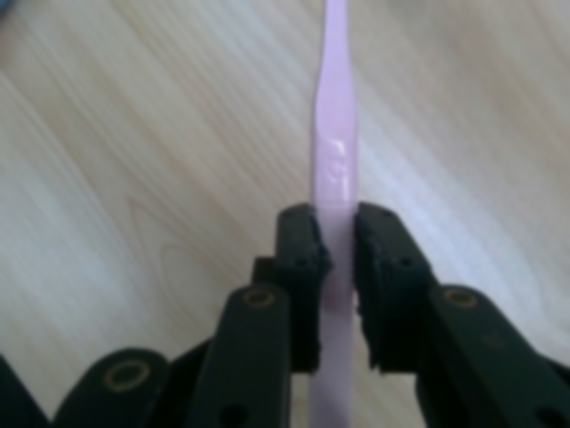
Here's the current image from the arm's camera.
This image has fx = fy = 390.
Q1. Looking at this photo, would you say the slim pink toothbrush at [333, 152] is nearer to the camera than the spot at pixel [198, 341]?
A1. yes

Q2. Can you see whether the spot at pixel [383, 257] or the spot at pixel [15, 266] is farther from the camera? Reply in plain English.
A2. As for the spot at pixel [383, 257] and the spot at pixel [15, 266], the farther away is the spot at pixel [15, 266].

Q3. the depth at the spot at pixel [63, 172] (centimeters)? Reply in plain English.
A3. In camera coordinates, the spot at pixel [63, 172] has a depth of 20.3cm.

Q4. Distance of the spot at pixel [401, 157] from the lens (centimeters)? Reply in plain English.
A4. The image puts the spot at pixel [401, 157] at a depth of 19.0cm.

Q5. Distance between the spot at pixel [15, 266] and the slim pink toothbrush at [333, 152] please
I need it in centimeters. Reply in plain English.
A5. A string stretched from the spot at pixel [15, 266] to the slim pink toothbrush at [333, 152] would measure 19.0cm.

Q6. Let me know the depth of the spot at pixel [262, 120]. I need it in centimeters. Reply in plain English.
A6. The spot at pixel [262, 120] sits 19.6cm from the camera.

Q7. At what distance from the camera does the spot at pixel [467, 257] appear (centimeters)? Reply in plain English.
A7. Looking through the camera, the spot at pixel [467, 257] is about 18.5cm away.

